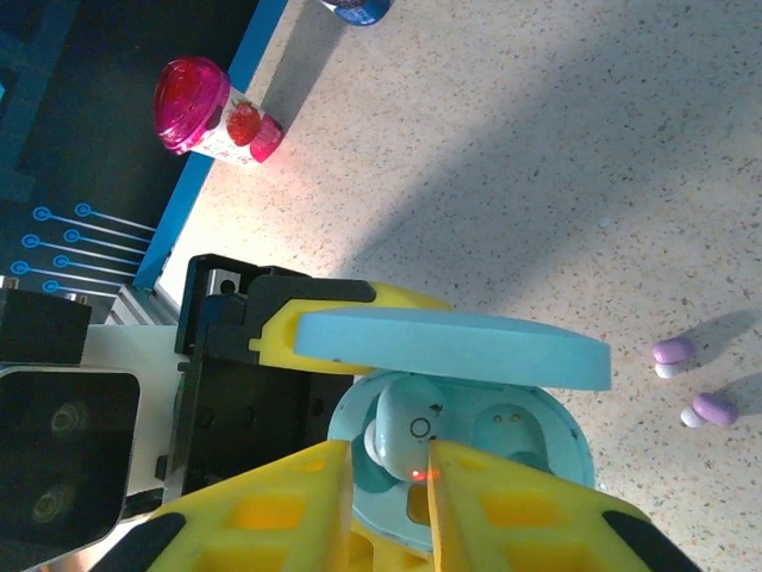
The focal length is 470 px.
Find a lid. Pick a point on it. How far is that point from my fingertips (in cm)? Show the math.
Where the fingertips would meet: at (389, 464), depth ≈ 9.3 cm
Lid: at (453, 346), depth ≈ 7.0 cm
Ahead = object depth - fingertip depth = 7.0 - 9.3 = -2.3 cm
Right of the fingertips ≈ 0.9 cm
Down from the fingertips ≈ -2.6 cm
Distance = √(ahead² + right² + down²) = √((-2.3)² + 0.9² + (-2.6)²) = 3.6 cm
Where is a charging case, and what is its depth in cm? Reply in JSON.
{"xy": [524, 429], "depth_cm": 9.8}
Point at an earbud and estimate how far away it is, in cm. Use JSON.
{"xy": [399, 417], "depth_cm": 9.9}
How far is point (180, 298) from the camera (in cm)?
58.0
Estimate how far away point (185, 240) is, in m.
0.593
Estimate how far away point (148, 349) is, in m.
0.144
